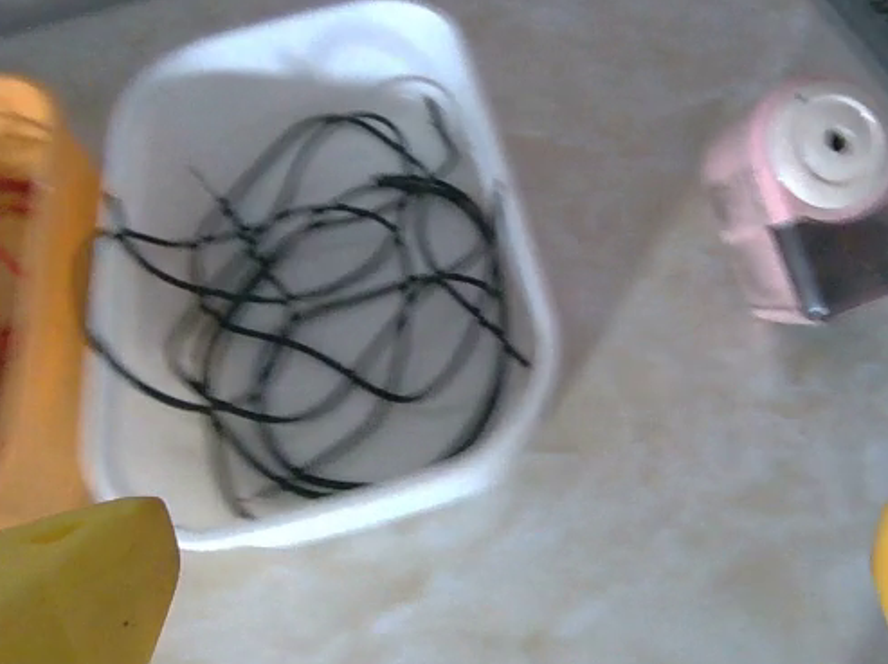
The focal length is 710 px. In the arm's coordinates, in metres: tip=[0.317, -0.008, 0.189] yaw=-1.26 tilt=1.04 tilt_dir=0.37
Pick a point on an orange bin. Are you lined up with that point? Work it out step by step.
Orange bin: pixel (6, 132)
Going straight down, the gripper lands at: (581, 657)
Offset right in the picture ~ -0.280 m
Offset up in the picture ~ 0.238 m
Picture right, in the arm's axes = (cos(yaw), sin(yaw)) = (cos(-1.26), sin(-1.26)) = (0.306, -0.952)
Picture up, in the arm's axes = (-sin(yaw), cos(yaw)) = (0.952, 0.306)
Move = offset right * picture right + offset up * picture up = -0.280 * (0.306, -0.952) + 0.238 * (0.952, 0.306) = (0.141, 0.339) m
New position = tip + move = (0.317, -0.008) + (0.141, 0.339) = (0.458, 0.331) m
Distance to move = sqrt(0.141**2 + 0.339**2) = 0.367 m
Lined up (within 0.02 m)? 0.367 >= 0.02, so no
